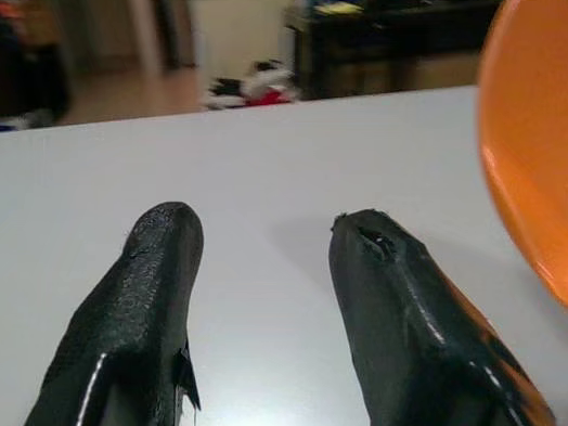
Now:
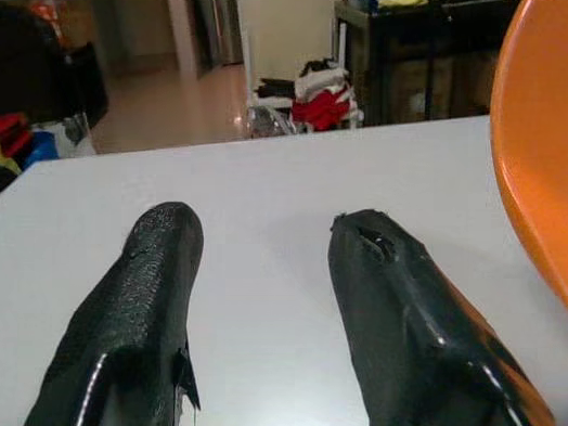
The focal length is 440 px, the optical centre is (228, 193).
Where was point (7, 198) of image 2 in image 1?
out of view
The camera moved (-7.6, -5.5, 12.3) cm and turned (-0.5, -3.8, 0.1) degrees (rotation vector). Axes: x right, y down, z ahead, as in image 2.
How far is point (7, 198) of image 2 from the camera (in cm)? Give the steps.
Same point in image 1: out of view, so can't triangulate
Depth ≈ 49.2 cm
